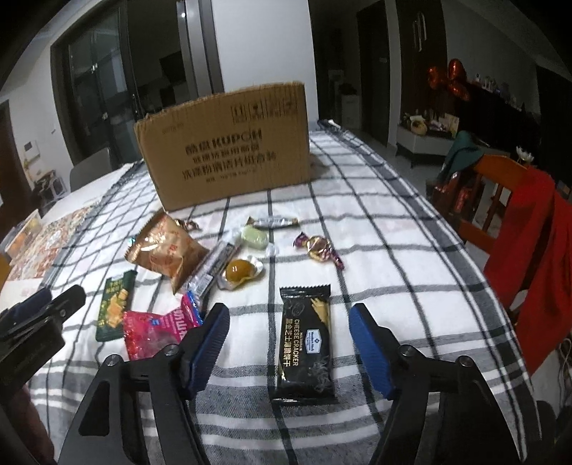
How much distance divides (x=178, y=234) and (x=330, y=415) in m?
0.202

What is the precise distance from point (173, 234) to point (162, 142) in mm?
140

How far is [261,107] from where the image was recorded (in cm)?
23.1

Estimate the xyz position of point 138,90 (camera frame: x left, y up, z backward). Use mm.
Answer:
(2603, 2694, -2393)

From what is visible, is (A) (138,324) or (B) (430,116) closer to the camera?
(A) (138,324)

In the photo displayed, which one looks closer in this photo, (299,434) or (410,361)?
(410,361)

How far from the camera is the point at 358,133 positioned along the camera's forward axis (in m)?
2.935

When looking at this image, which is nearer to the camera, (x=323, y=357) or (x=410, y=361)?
(x=410, y=361)

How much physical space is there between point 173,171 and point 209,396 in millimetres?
276

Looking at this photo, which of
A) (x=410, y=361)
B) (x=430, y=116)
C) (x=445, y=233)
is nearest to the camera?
(x=410, y=361)

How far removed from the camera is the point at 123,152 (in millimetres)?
1355

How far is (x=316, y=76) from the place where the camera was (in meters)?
1.113

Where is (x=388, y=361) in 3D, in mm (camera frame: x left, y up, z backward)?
(-37, -43, -68)

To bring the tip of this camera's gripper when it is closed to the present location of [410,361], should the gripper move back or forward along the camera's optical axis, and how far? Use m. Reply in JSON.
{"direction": "back", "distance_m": 0.064}

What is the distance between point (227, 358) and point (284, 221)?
0.512ft

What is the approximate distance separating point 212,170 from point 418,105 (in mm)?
2605

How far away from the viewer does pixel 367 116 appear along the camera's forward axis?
9.150 ft

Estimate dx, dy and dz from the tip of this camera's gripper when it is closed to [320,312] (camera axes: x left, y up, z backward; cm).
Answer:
(-2.2, -1.3, -3.1)

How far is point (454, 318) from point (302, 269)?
0.490 ft

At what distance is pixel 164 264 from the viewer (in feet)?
0.604

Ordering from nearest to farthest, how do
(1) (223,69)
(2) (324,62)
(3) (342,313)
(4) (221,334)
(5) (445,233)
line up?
1. (4) (221,334)
2. (3) (342,313)
3. (5) (445,233)
4. (1) (223,69)
5. (2) (324,62)

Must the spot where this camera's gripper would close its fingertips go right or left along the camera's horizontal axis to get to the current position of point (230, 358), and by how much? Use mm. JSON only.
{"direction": "left", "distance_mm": 46}

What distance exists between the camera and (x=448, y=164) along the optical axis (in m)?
0.367

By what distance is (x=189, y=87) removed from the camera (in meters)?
1.241

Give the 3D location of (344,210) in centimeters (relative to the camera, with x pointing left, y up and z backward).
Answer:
(-6.9, 4.5, -26.6)

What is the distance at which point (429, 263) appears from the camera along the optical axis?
191 millimetres

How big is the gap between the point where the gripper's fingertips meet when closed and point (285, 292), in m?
0.048
